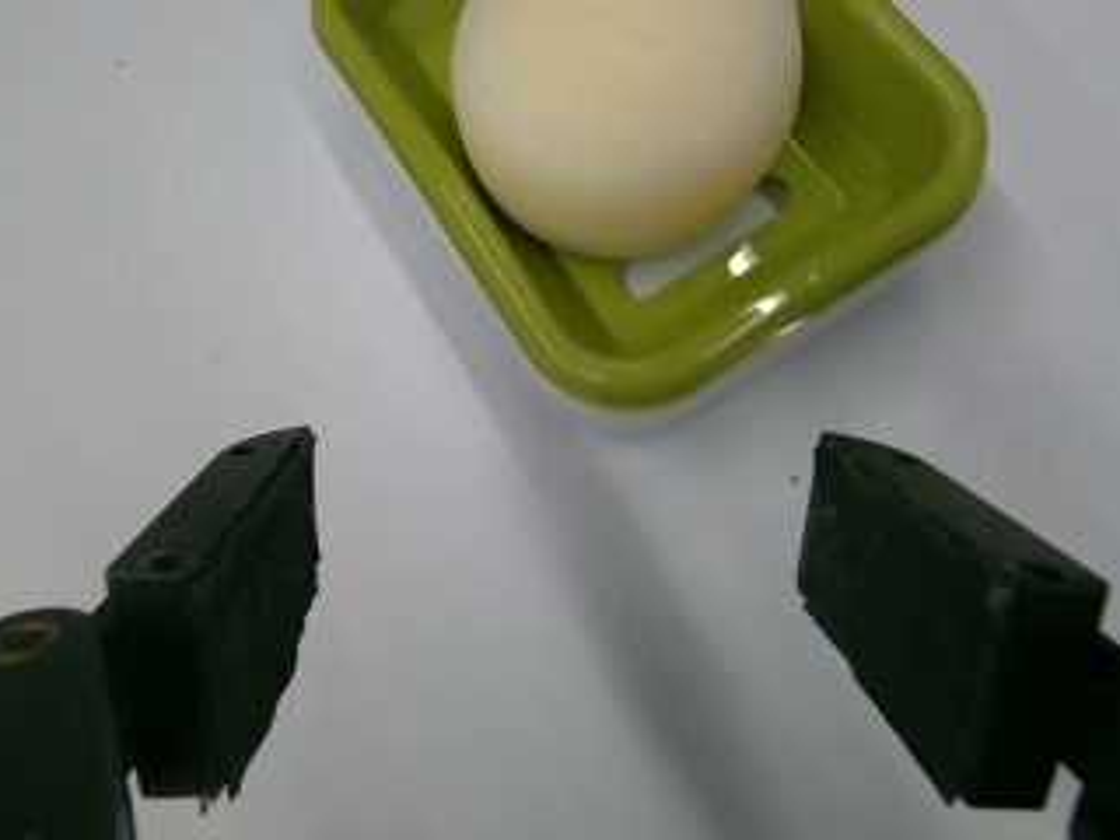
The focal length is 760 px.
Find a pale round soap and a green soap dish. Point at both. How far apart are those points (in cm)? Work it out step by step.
Pale round soap: at (628, 113), depth ≈ 13.5 cm
Green soap dish: at (908, 166), depth ≈ 14.5 cm
Difference across the image ≈ 5.6 cm
Depth difference = 14.5 − 13.5 = 1.0 cm
Total distance = √(difference across the image² + depth difference²) = √(5.6² + 1.0²) = 5.7 cm
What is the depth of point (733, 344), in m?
0.130
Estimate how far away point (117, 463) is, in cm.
18.8
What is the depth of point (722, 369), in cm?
13.1
